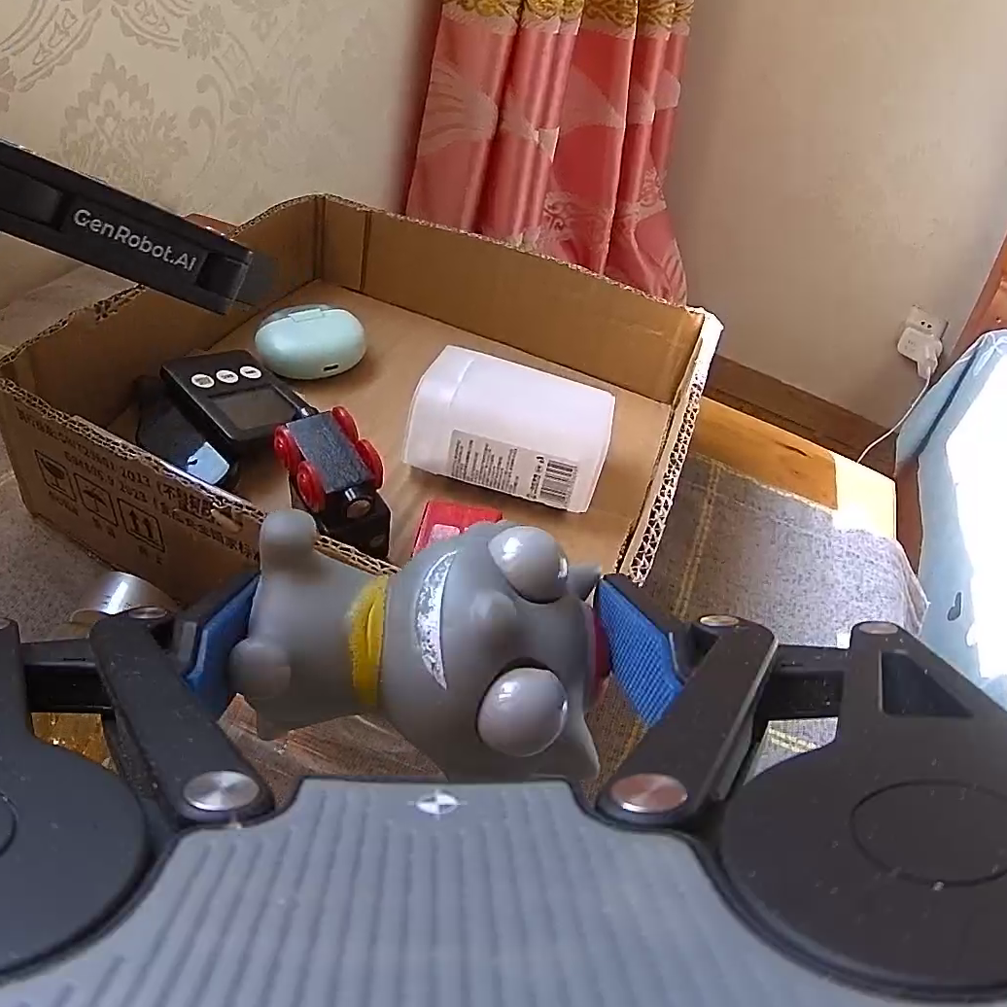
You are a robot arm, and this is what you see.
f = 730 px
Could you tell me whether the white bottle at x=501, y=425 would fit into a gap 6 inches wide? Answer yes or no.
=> yes
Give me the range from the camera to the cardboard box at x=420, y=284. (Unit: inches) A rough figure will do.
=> 17 inches
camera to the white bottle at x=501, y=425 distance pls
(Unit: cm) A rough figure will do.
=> 30 centimetres
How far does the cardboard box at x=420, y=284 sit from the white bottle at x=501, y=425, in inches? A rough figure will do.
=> 7 inches
